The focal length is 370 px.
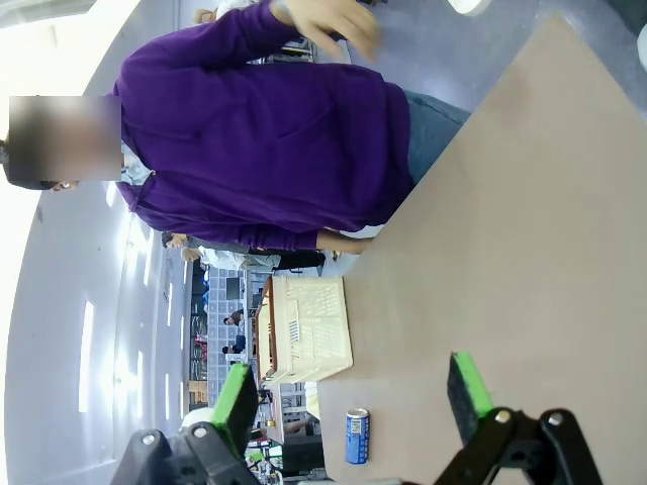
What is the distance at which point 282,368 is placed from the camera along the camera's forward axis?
0.812 meters

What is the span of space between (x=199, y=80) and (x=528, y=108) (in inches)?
20.05

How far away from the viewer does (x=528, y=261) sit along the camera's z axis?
37.3 cm

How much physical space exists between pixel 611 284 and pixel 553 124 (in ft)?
0.584

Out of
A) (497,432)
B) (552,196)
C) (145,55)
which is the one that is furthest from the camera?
(145,55)

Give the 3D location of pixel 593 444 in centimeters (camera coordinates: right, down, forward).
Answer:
(26.9, 18.4, 24.6)

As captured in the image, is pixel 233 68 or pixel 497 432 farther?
pixel 233 68

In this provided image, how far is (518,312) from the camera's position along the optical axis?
15.20 inches

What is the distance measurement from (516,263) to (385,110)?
15.96 inches

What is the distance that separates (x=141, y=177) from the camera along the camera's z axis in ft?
2.062

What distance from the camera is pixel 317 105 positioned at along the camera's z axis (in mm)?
621

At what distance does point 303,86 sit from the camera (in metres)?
0.613

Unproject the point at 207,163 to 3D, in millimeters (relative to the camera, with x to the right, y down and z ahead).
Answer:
(-193, -161, 623)

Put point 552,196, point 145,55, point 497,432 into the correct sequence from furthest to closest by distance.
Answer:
point 145,55
point 552,196
point 497,432

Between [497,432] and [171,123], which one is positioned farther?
[171,123]

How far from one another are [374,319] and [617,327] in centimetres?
58.3

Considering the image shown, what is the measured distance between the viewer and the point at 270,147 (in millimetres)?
628

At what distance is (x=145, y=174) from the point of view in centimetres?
62.6

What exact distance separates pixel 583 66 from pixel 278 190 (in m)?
0.535

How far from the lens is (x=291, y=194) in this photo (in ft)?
2.227

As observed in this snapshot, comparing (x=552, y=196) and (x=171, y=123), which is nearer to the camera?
(x=552, y=196)

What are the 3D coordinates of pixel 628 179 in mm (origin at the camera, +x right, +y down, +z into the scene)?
(275, -66, 235)

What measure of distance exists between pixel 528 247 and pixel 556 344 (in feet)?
0.377
